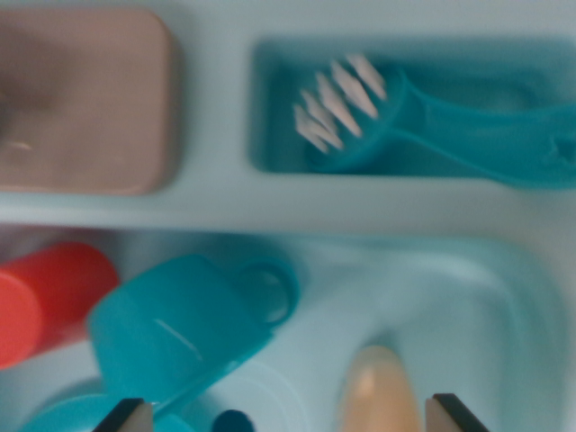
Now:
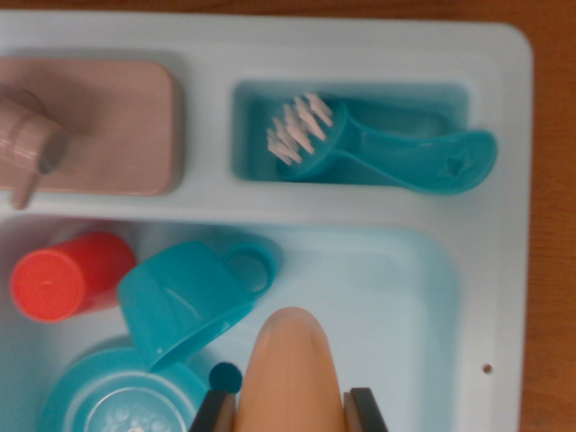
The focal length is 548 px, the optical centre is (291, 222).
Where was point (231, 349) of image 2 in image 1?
[240, 392]
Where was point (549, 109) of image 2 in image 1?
out of view
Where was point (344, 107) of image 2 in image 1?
[401, 73]
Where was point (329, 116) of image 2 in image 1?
[382, 85]
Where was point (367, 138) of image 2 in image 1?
[434, 113]
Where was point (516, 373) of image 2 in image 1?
out of view
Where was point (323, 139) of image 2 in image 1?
[374, 115]
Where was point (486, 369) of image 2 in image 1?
out of view
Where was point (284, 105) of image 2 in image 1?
[317, 74]
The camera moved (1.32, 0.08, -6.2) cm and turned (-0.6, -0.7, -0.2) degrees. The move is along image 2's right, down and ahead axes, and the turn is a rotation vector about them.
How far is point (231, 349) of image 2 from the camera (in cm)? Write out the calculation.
Match in image 1: (240, 392)
Lens distortion: small
With the camera's turn undone = (240, 392) rotated by (0.6, 0.7, 0.2) degrees = (246, 385)
Parallax in y = 385 − 349 = 36 px
Pixels from centre = 385 − 222 = 163 px
Depth = (focal length × move down − pixels from centre × move ahead) ÷ parallax = (548 × 0.08 − 163 × (-6.2)) ÷ 36 = (43.84 − (-1010.6)) ÷ 36 = 1054.44 ÷ 36 = 29.3 cm
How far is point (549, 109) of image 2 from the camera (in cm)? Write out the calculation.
Match in image 1: out of view, so can't triangulate
Depth by eye ≈ 30.2 cm
